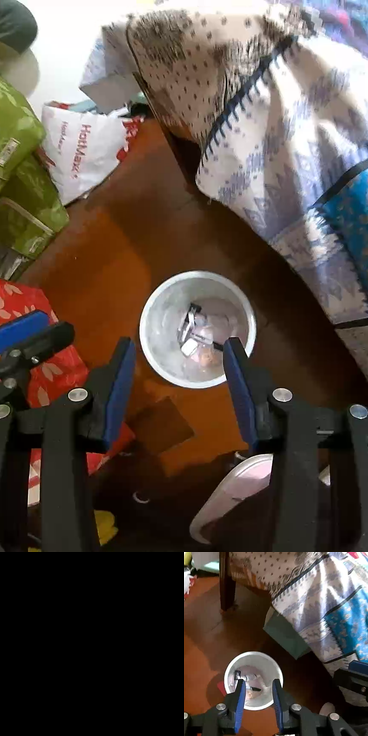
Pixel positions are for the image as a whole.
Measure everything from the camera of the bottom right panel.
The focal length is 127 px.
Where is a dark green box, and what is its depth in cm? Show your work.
Location: (284, 636)
Endpoints: (266, 616), (306, 653)
Apparent size = √((306 - 266)² + (653 - 616)²) = 54 px
Actual size ≈ 26.4 cm
Distance from the camera = focal length × actual size / apparent size = 127 × 26.4 / 54 = 62.1 cm
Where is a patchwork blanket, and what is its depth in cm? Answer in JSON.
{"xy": [332, 597], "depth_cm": 22.9}
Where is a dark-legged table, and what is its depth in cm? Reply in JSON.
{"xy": [227, 587], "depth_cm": 45.5}
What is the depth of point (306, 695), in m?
0.599
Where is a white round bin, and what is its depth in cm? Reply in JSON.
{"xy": [254, 654], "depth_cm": 40.3}
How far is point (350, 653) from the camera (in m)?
0.254
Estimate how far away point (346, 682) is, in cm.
10.0
